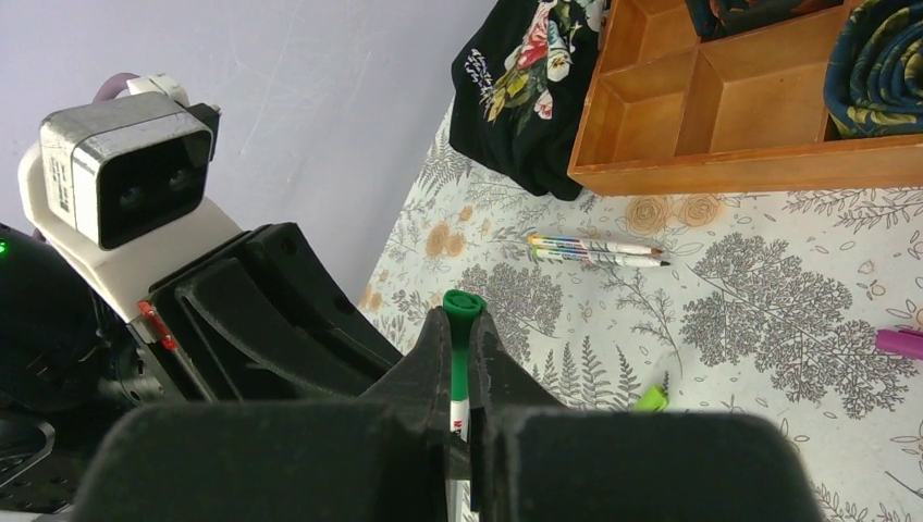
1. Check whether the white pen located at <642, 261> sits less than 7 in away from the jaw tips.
no
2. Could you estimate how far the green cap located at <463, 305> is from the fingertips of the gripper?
roughly 1.0 cm
